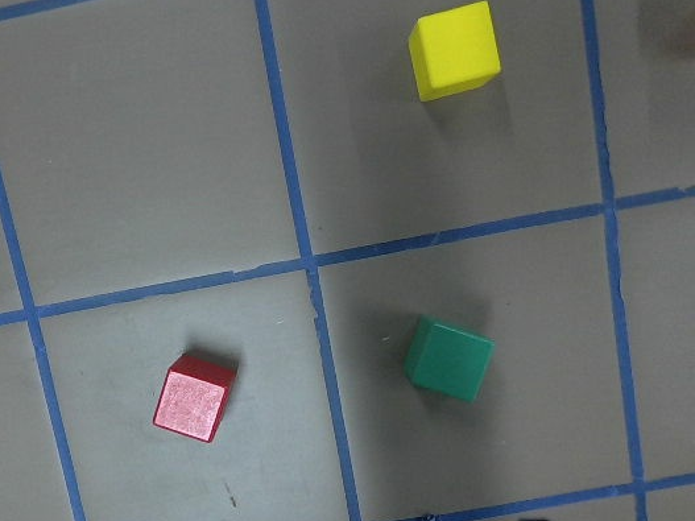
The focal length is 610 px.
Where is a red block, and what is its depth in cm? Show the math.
Position in the image: (195, 392)
Opposite edges: (182, 433), (205, 361)
Size in pixels = √((205 − 182)² + (433 − 361)²) = 76 px
Real size ≈ 6.2 cm
Distance from the camera = focal length × real size ÷ size in pixels = 610 × 6.2 ÷ 76 = 49.8 cm
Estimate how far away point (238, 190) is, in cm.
49.4
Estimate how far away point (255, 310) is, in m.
0.508
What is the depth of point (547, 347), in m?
0.501
